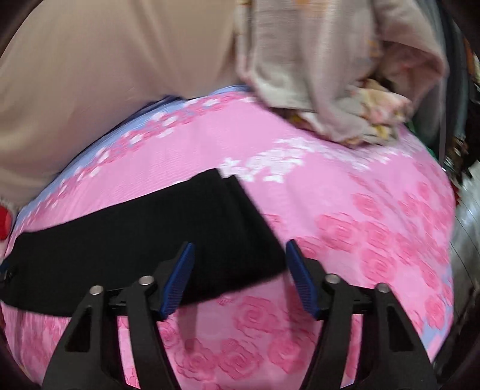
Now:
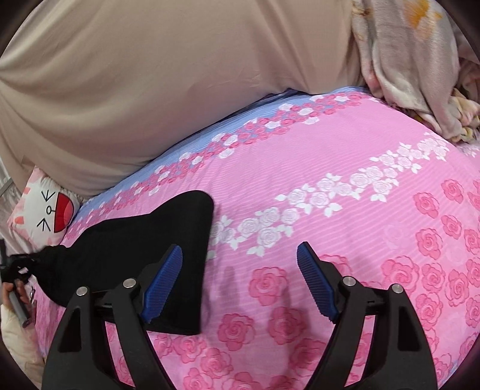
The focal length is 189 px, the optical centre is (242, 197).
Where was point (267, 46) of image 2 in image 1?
[140, 59]
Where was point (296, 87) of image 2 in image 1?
[172, 93]
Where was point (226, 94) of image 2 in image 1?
[107, 109]
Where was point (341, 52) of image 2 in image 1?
[220, 51]
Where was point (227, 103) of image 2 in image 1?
[110, 117]
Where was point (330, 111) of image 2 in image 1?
[188, 118]
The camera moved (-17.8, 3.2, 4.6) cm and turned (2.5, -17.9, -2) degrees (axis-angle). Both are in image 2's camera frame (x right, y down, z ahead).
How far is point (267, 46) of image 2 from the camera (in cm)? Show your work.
Same point in image 1: (140, 59)
Lens distortion: too large to triangulate
Depth by eye ~ 32.6 cm
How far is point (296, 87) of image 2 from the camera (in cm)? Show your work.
Same point in image 1: (172, 93)
Lens distortion: too large to triangulate
Depth by eye ~ 42.0 cm
